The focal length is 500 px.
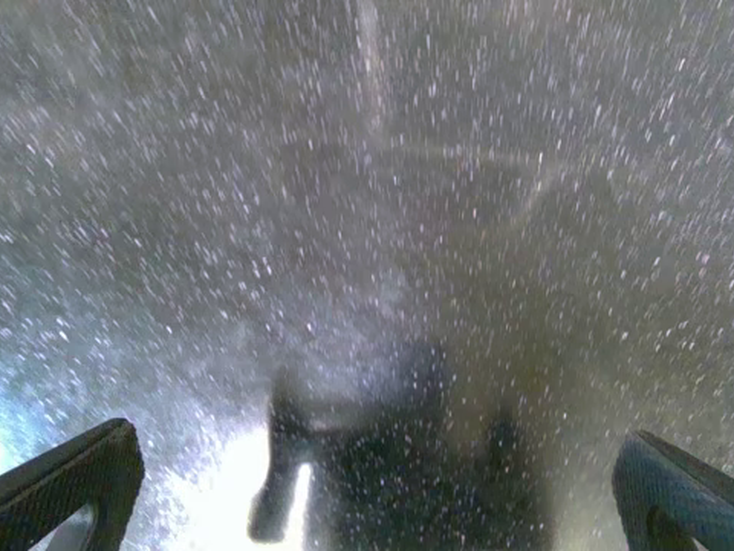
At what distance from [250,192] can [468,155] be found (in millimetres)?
77

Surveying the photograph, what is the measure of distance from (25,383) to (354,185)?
0.13m

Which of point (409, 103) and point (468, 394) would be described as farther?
point (409, 103)

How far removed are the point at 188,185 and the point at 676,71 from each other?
17.6 centimetres

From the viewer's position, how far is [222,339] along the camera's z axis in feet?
0.54

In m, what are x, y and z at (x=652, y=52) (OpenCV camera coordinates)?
(0.101, -0.079, 0.175)

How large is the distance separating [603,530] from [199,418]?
12.9 cm

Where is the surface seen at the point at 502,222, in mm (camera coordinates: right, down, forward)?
(45, -18, 167)

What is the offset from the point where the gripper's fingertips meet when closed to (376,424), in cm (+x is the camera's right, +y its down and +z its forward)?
(0.1, 1.5, 5.8)

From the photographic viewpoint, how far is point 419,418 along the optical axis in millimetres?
156

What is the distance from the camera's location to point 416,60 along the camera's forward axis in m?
0.18

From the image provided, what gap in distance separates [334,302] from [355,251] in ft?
0.06

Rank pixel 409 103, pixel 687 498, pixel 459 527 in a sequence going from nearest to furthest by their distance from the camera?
pixel 687 498, pixel 459 527, pixel 409 103

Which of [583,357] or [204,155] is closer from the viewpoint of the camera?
[583,357]

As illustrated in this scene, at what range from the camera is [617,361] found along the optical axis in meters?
0.15

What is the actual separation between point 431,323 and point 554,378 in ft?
0.14

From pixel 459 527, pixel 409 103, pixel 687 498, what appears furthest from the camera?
pixel 409 103

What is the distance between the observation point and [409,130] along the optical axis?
0.17 m

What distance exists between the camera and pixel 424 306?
0.535 feet

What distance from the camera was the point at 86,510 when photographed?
8.3cm

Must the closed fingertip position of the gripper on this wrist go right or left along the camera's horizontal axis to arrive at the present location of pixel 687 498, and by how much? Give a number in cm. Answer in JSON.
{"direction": "right", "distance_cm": 4.6}

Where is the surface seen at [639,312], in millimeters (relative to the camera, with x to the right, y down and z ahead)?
(87, 12, 158)

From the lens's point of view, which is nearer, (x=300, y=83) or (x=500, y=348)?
(x=500, y=348)

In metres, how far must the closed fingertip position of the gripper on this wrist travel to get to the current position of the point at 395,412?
0.06

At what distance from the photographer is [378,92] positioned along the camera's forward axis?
179 millimetres

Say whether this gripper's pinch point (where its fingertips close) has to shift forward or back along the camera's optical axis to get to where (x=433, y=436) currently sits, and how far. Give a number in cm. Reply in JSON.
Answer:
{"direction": "forward", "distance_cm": 5.6}

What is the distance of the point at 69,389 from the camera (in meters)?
0.17
